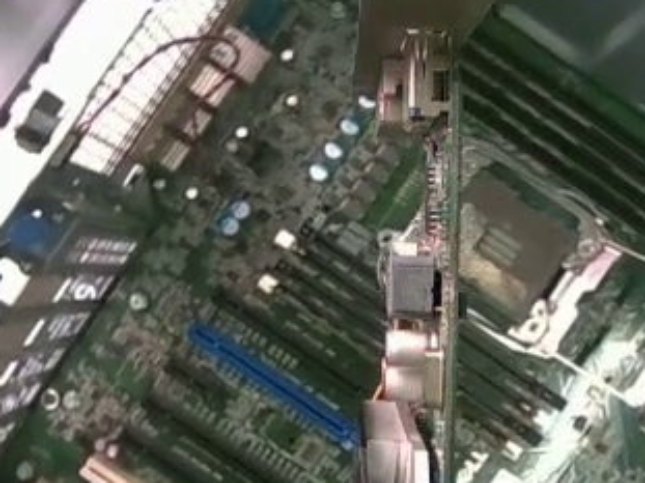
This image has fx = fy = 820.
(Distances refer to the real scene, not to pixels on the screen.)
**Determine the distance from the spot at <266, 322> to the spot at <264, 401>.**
Around 0.039 metres, point to point.

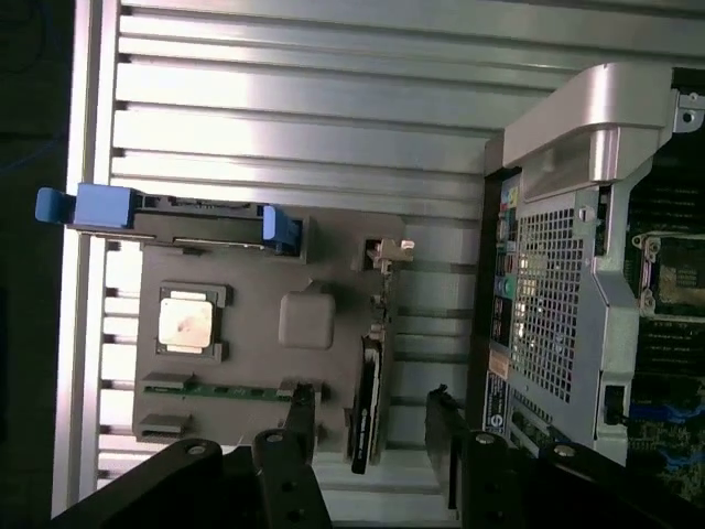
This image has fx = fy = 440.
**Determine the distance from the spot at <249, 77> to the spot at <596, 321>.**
Around 0.324 metres, point to point.

